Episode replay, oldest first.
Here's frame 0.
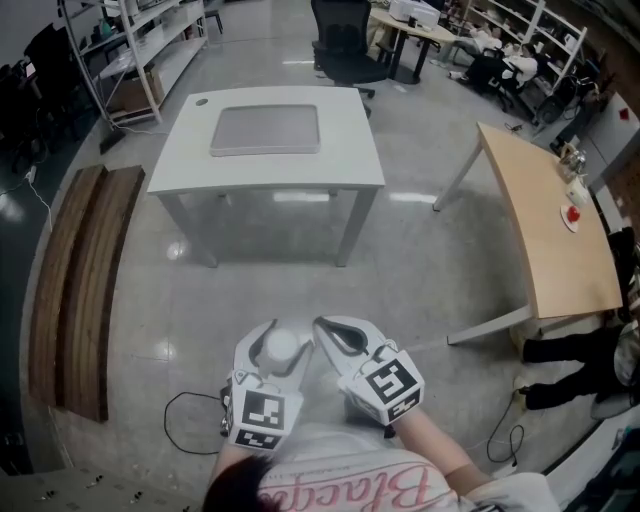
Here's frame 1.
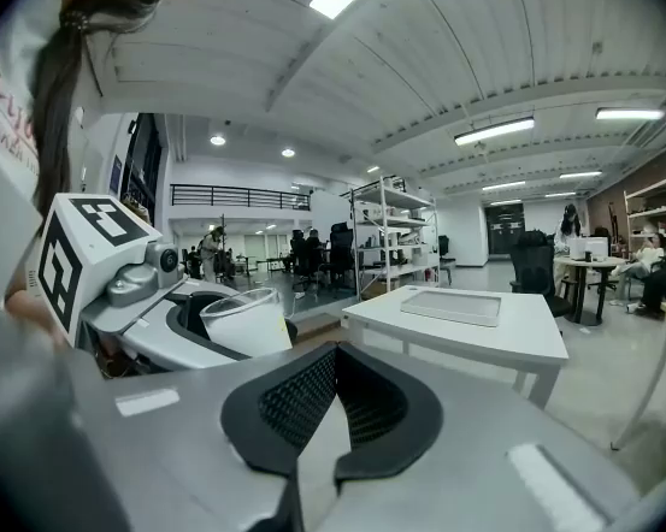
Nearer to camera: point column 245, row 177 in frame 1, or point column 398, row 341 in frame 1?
Point column 398, row 341 in frame 1
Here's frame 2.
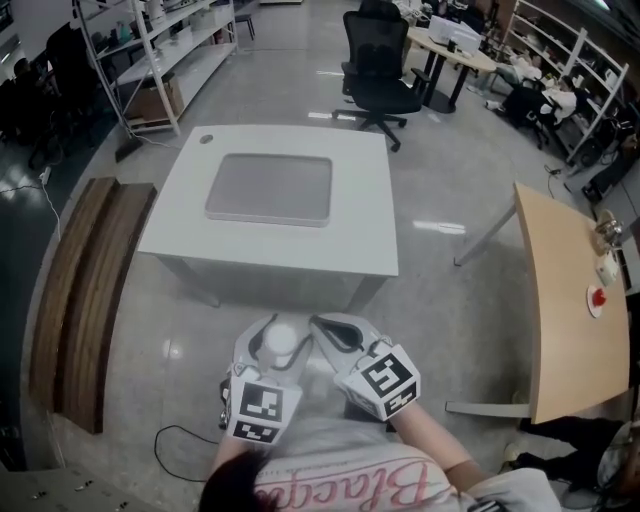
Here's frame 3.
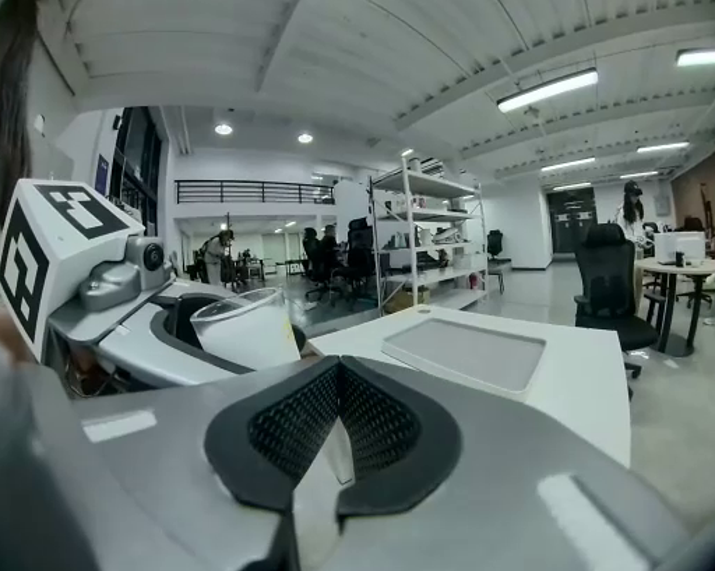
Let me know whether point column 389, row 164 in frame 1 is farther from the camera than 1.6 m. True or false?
True
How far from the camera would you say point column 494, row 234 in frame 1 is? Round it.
Approx. 4.5 m
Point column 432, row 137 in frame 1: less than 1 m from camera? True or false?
False
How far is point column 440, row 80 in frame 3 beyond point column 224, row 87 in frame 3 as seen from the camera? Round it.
Approx. 0.3 m
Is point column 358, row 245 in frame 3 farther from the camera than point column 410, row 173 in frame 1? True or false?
False
